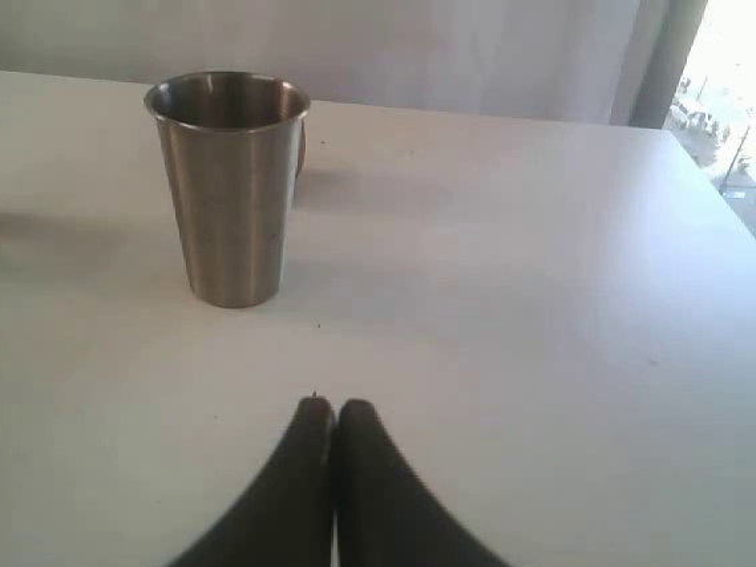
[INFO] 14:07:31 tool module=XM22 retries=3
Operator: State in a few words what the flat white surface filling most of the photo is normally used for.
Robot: Putting things on
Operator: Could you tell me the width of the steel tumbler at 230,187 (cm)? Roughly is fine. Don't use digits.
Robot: Seven centimetres.
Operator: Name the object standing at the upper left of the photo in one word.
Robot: Cup
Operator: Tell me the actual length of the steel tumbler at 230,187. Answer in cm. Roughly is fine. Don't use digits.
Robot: Fourteen centimetres.
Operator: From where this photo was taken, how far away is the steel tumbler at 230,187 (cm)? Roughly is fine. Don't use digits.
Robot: Thirty-four centimetres.
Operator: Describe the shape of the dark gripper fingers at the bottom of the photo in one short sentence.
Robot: They taper upward to a narrow tip.
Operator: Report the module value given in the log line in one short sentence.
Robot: The module is XM22.
